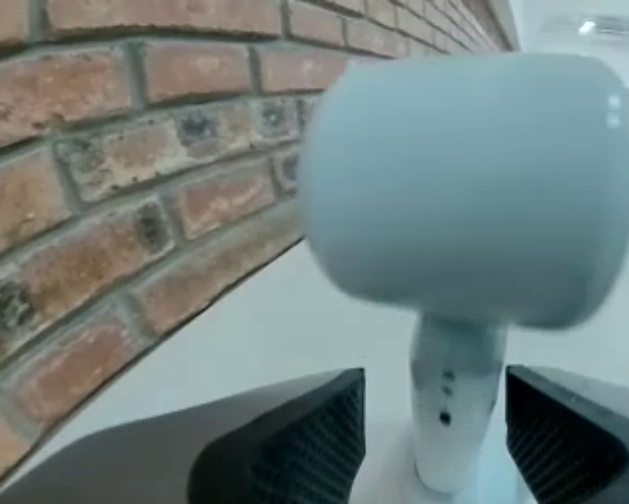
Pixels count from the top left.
(1) I'm trying to tell which is farther from the camera, point (417, 8) or point (344, 447).
Solution: Point (417, 8).
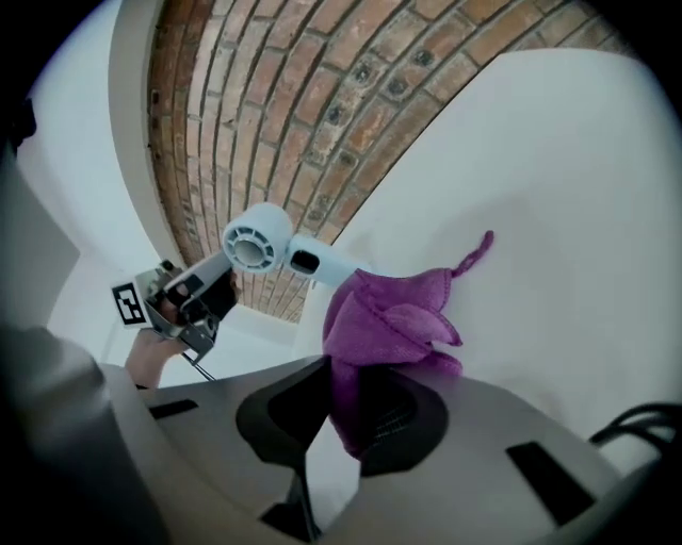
(2) I'm trying to tell which is farther from the camera, point (434, 200) or point (467, 362).
Solution: Point (434, 200).
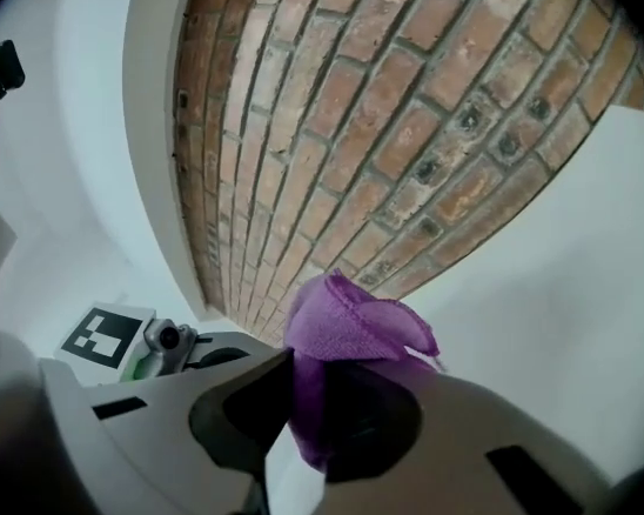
(3) I'm trying to tell which is farther from the camera, point (173, 241) or the purple cloth seen at (362, 319).
Solution: Point (173, 241).
